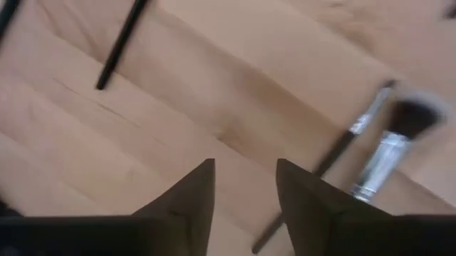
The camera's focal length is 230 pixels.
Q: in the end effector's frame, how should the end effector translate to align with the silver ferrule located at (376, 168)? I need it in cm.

8.5 cm to the right; 1.9 cm down.

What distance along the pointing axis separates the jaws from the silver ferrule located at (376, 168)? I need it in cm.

About 3.2 cm.

